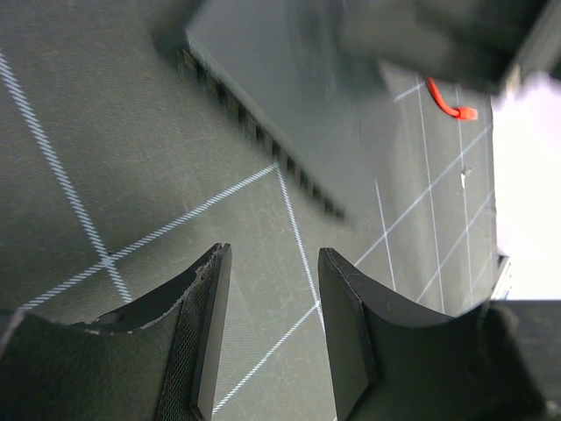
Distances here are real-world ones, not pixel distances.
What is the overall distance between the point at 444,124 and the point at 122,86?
1.166ft

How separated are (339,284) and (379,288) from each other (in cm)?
1.1

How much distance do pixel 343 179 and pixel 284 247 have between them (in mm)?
76

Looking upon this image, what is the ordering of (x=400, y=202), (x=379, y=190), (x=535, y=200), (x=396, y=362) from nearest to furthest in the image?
(x=396, y=362) → (x=379, y=190) → (x=400, y=202) → (x=535, y=200)

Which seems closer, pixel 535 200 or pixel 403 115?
pixel 403 115

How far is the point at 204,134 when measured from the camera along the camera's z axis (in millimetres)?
174

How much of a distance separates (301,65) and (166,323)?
0.192 m

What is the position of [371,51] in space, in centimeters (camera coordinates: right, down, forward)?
(4.4, -7.8, 16.6)

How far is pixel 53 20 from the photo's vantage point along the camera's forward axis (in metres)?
0.125

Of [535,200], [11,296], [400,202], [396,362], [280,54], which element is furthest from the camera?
[535,200]

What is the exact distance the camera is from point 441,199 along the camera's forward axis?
1.315ft

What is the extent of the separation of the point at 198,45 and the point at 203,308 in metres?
0.130

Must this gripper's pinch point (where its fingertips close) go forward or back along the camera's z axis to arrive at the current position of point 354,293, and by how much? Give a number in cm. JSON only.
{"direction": "back", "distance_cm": 5.7}

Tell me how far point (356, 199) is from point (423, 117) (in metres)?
0.142

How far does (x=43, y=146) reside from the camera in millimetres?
126

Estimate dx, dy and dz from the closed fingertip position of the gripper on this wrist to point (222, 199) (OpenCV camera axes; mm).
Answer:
(-28, -25, 36)

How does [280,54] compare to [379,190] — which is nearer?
[280,54]

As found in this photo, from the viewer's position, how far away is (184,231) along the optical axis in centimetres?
17.1

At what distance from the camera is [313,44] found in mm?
224

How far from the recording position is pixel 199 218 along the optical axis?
0.578ft

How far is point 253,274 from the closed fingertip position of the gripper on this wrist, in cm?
6.0

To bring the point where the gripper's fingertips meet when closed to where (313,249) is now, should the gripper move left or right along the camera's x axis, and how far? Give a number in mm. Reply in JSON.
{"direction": "right", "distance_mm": 26}

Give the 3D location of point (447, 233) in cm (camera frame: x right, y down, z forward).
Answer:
(20.5, 2.6, 42.4)

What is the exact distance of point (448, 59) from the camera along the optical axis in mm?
159

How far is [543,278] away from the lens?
64.1 cm

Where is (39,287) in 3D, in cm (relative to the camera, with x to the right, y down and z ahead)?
(-9.2, 2.8, 12.9)

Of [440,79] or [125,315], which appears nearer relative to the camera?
[125,315]
